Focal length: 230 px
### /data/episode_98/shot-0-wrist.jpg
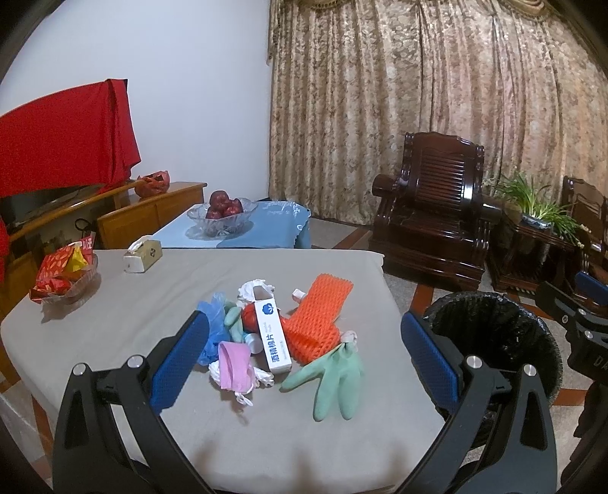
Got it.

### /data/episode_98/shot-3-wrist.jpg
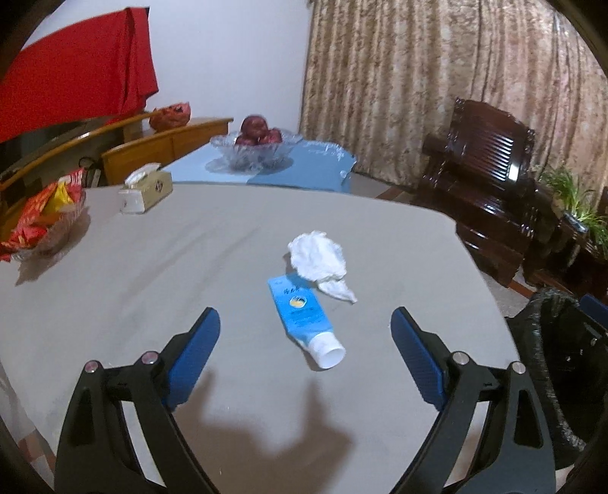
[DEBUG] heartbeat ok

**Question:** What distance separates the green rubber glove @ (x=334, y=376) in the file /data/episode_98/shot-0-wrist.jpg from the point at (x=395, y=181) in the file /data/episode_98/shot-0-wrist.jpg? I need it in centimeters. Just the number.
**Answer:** 130.5

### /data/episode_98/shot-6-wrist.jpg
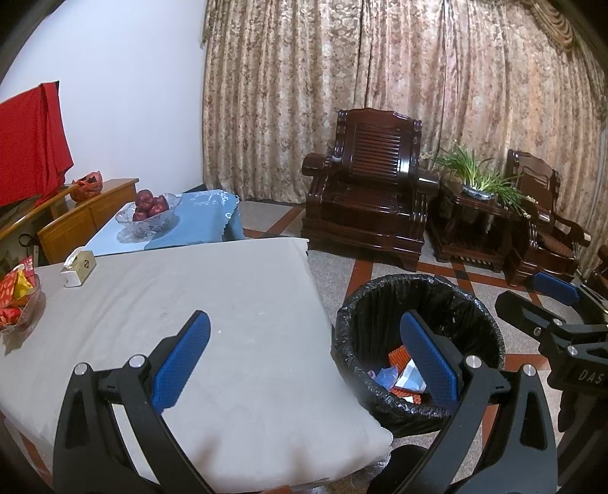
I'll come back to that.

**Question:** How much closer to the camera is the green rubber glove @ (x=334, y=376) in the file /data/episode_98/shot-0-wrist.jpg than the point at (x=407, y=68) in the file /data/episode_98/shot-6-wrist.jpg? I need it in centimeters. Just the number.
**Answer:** 113.9

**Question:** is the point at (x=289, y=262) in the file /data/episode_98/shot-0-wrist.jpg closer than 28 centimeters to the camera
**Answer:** no

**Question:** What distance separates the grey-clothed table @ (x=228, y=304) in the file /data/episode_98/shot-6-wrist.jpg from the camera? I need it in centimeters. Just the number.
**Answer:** 44.6

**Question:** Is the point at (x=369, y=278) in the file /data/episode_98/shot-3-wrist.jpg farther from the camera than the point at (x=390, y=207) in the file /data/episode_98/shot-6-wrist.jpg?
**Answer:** no

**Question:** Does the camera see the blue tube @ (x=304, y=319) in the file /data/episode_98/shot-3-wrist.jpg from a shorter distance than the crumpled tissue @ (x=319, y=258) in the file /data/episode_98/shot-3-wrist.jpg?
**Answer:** yes

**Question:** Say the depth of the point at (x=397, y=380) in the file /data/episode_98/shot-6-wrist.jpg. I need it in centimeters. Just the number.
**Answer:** 47.3

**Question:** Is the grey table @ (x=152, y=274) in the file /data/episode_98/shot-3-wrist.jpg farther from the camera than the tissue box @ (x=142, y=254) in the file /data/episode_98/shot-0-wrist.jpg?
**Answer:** no

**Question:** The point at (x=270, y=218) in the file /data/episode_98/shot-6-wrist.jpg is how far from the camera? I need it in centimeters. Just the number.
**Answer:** 205.4

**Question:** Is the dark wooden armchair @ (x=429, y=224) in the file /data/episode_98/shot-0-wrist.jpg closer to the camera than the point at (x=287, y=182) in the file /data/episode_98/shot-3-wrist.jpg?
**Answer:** no

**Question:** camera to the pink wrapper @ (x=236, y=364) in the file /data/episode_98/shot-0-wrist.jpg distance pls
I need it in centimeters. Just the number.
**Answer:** 24.9

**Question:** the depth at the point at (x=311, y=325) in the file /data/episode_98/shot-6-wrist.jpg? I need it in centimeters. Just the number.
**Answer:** 41.0

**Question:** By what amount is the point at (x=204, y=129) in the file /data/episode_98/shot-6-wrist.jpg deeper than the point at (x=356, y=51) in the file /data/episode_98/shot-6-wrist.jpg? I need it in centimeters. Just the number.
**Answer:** 77.9

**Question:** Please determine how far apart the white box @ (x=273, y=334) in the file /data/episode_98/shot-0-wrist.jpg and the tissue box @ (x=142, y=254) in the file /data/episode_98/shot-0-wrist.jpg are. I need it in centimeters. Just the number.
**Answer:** 50.8

